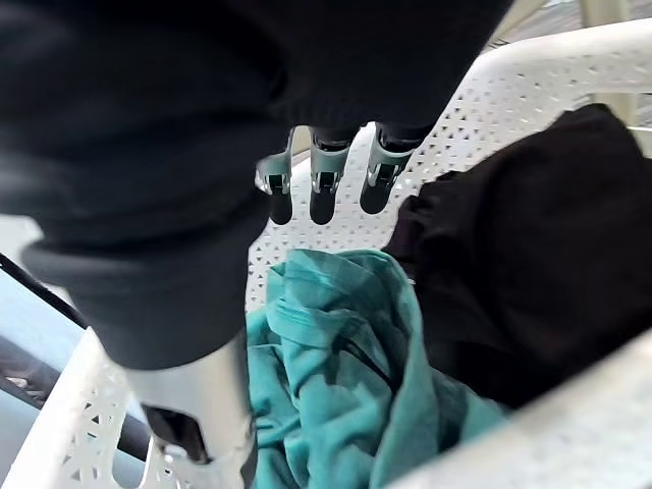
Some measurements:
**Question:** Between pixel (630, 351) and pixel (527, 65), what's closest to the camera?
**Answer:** Pixel (630, 351)

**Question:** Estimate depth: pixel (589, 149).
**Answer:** 15.6 cm

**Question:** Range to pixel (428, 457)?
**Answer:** 14.7 cm

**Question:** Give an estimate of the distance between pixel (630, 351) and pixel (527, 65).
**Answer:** 19.6 cm

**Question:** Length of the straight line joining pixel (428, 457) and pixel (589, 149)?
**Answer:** 17.3 cm

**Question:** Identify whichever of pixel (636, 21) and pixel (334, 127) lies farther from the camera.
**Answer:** Pixel (636, 21)

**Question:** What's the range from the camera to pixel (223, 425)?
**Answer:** 7.2 cm

